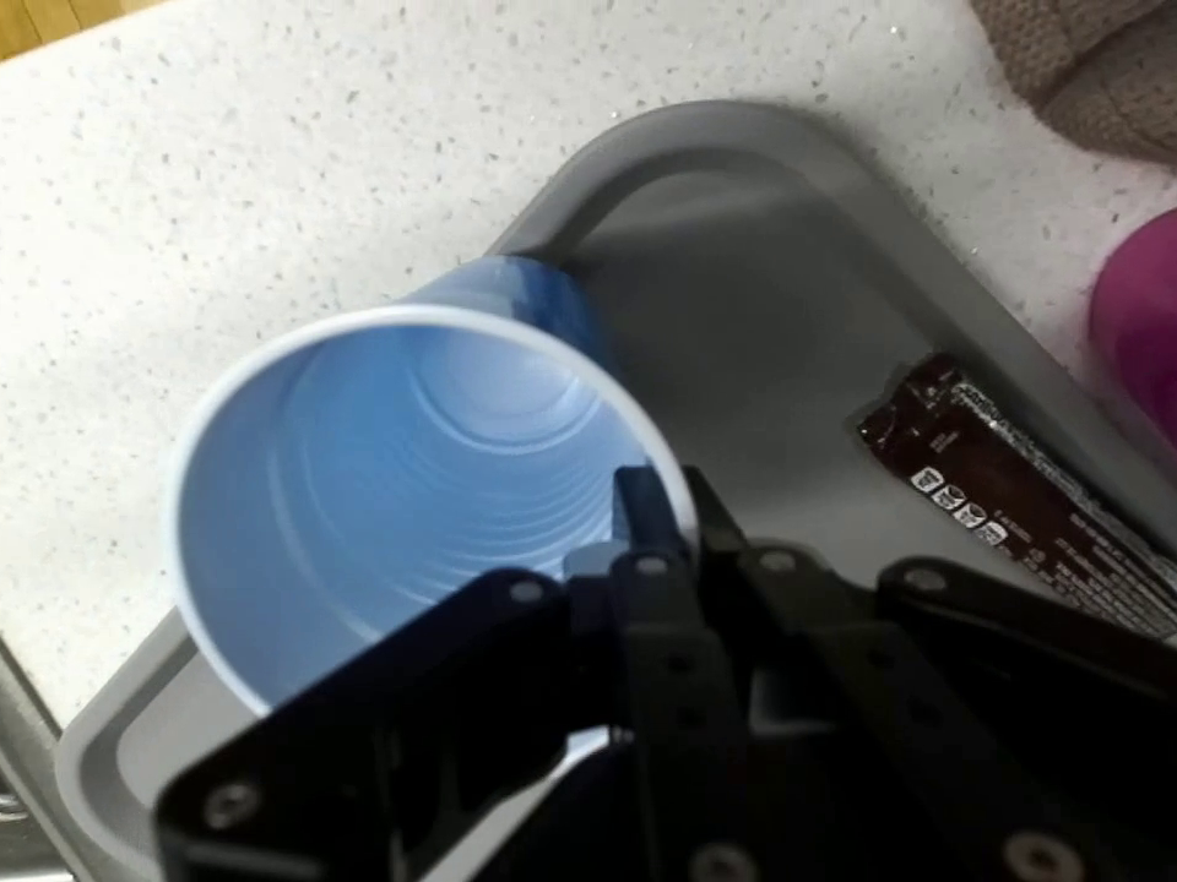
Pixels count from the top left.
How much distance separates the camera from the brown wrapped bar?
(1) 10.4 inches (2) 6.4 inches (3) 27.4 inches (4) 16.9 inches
1
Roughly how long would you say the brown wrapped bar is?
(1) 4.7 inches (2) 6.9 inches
1
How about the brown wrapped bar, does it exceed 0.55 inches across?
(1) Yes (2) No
1
